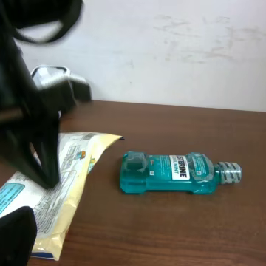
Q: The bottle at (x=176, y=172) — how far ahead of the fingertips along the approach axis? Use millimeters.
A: Approximately 209 mm.
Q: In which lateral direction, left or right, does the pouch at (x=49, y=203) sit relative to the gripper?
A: Left.
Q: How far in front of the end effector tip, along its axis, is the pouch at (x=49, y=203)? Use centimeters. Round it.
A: Approximately 14 cm.
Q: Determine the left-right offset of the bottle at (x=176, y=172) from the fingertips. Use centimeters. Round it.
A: Right by 3 cm.
